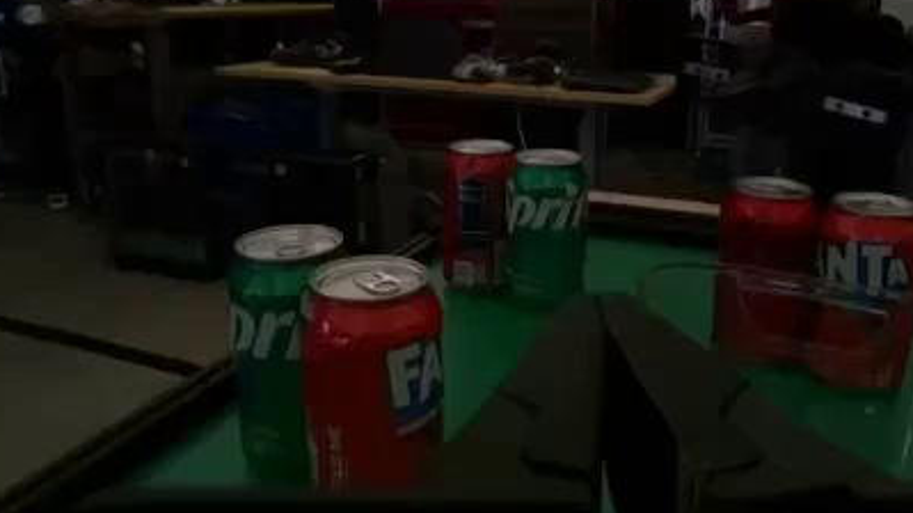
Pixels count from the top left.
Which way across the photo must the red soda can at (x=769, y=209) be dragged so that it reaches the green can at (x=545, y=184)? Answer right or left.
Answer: Left.
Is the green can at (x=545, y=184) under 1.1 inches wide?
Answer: No.
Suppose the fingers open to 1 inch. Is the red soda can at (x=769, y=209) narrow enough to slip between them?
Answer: No.
